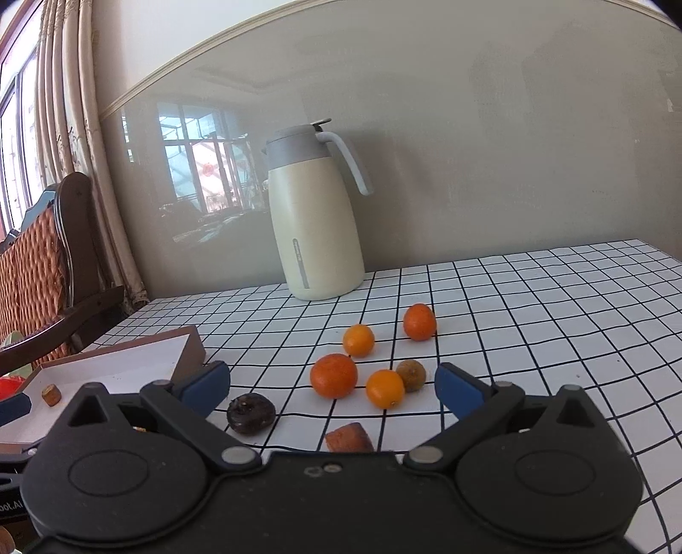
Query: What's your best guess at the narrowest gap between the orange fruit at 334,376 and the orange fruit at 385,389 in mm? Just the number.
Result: 19
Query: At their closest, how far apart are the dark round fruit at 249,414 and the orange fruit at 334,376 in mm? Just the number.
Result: 38
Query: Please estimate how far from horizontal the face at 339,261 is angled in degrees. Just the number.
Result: 88
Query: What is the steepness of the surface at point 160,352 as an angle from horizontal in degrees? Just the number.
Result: 82
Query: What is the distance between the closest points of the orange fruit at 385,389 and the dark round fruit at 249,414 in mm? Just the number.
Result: 79
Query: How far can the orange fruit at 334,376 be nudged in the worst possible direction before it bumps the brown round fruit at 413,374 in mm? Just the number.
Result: 35
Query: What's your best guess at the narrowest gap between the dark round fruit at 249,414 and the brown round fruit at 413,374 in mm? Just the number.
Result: 107
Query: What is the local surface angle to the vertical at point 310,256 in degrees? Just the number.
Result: 4
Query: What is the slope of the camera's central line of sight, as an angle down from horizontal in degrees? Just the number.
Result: 19
